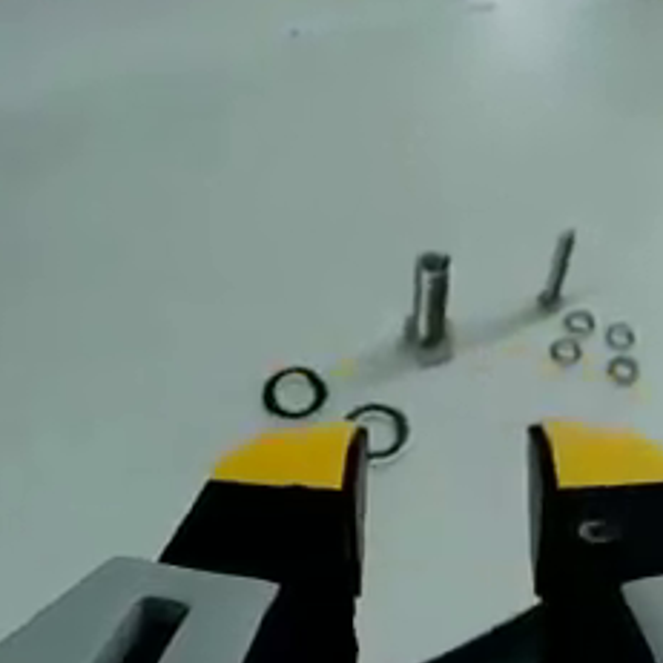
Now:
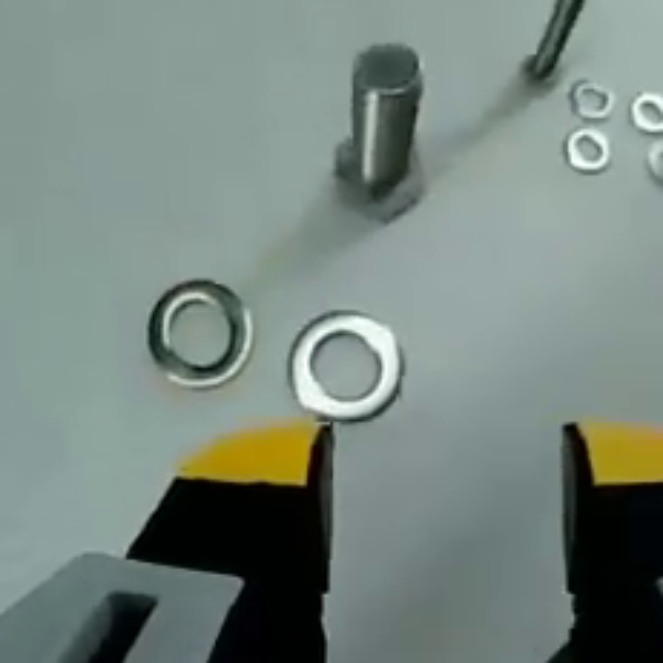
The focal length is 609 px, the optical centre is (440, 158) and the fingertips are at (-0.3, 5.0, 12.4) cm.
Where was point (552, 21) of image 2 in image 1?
[553, 268]
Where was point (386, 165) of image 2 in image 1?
[429, 327]
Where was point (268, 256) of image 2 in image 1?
[344, 365]
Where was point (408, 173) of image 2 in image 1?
[444, 337]
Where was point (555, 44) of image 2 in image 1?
[554, 284]
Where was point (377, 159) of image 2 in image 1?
[425, 323]
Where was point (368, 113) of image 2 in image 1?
[420, 286]
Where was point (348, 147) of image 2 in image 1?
[412, 318]
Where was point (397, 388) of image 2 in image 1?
[413, 446]
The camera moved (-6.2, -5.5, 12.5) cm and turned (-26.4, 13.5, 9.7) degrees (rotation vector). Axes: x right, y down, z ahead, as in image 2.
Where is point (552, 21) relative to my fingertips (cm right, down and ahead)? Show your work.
Same point in image 1: (553, 268)
Lens distortion: small
Without the rotation = (553, 268) rotated by (26.4, -13.5, -9.7) degrees = (400, -27)
Parallax in x = 400 - 552 = -152 px
Pixels from centre = 400 - 440 = -40 px
Depth = (focal length * move right - pixels from centre * move ahead) / parallax = (609 * (-6.2) - (-40) * 12.5) / (-152) = (-3775.8 - (-500)) / (-152) = -3275.8 / (-152) = 21.6 cm
Right of the camera ≈ 4.1 cm
Down from the camera ≈ -5.0 cm
Offset = (right, down, depth) - fingertips = (4.1, -5.0, 21.6) - (-0.3, 5.0, 12.4) = (4.4, -10.0, 9.2) cm
Between the fingers? no
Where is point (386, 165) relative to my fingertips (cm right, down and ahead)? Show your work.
Same point in image 1: (429, 327)
Lens distortion: small
Without the rotation = (429, 327) rotated by (26.4, -13.5, -9.7) degrees = (287, 54)
Parallax in y = 54 - 165 = -111 px
Pixels from centre = 54 - 158 = -104 px
Depth = (focal length * move down - pixels from centre * move ahead) / parallax = (609 * (-5.5) - (-104) * 12.5) / (-111) = (-3349.5 - (-1300)) / (-111) = -2049.5 / (-111) = 18.5 cm
Right of the camera = (x - centre x) * depth / focal length = (386 - 440) * 18.5 / 609 = -1.6 cm
Down from the camera = (y - centre y) * depth / focal length = (165 - 158) * 18.5 / 609 = 0.2 cm
Offset = (right, down, depth) - fingertips = (-1.6, 0.2, 18.5) - (-0.3, 5.0, 12.4) = (-1.3, -4.8, 6.1) cm
Between the fingers? no
